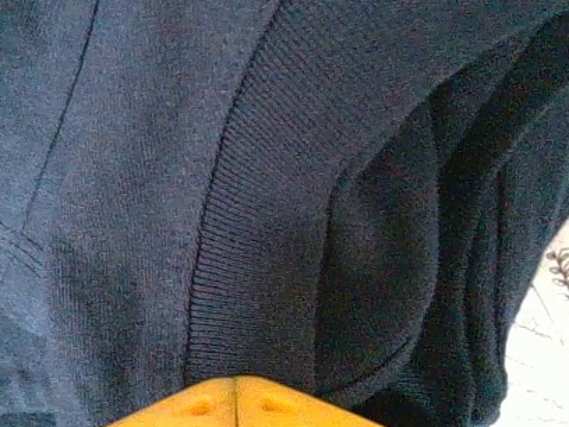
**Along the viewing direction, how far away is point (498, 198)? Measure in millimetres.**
117 mm from the camera.

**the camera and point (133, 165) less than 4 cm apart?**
Nope

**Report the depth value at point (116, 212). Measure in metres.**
Approximately 0.092 m.

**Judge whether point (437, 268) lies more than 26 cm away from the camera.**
Nope

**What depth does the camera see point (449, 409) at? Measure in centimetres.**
That's 11.7 cm.

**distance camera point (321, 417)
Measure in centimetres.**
About 7.6 cm.

